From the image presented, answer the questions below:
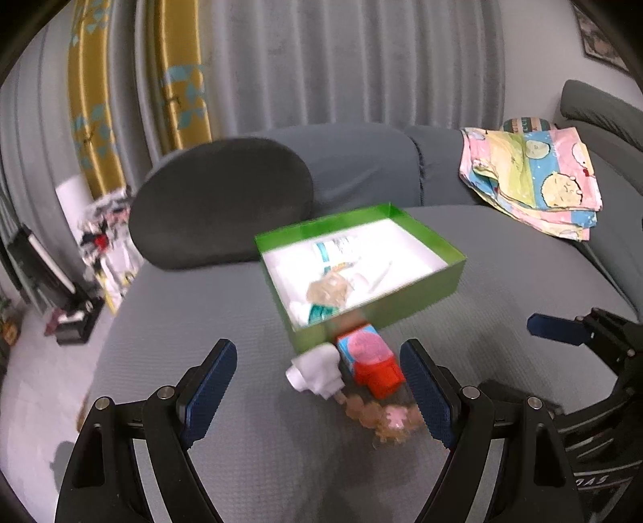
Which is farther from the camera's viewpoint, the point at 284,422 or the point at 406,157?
the point at 406,157

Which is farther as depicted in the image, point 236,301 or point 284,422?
point 236,301

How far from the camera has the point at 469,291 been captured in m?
0.36

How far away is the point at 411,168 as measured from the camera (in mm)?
615

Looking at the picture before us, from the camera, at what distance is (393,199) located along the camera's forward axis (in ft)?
2.11

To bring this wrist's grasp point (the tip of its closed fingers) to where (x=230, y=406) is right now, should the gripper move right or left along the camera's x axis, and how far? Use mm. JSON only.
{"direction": "left", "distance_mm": 103}

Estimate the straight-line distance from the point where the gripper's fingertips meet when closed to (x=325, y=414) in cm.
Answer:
16.0

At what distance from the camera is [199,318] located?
35.3 cm

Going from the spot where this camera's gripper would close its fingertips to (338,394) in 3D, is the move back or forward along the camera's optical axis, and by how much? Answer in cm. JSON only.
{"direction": "forward", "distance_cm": 11.4}

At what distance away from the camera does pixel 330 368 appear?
0.819ft

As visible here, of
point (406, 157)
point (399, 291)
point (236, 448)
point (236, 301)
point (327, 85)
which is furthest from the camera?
point (327, 85)

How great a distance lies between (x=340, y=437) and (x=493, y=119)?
164.3cm

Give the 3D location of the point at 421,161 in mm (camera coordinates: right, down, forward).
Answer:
(290, -321, 613)

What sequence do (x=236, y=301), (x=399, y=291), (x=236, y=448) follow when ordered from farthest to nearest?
1. (x=236, y=301)
2. (x=399, y=291)
3. (x=236, y=448)

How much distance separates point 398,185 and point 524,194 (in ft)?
1.60

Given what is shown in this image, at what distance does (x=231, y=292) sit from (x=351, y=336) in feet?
0.73

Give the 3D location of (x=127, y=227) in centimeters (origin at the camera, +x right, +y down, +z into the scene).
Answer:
(-54.4, -13.3, 53.7)

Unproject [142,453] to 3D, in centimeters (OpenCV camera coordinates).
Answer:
(-21.2, 21.3, 17.9)

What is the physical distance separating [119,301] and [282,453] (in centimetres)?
67.0

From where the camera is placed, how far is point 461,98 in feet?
2.95

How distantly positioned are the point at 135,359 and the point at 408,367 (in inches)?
15.03

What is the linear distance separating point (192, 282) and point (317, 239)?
0.805 ft

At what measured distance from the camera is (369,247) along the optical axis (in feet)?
1.42

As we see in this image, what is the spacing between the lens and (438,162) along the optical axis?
599 millimetres

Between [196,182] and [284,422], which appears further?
[196,182]

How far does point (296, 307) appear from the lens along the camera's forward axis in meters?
0.32

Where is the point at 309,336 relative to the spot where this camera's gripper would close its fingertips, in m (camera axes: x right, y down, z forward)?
(-0.011, 0.032, 0.134)
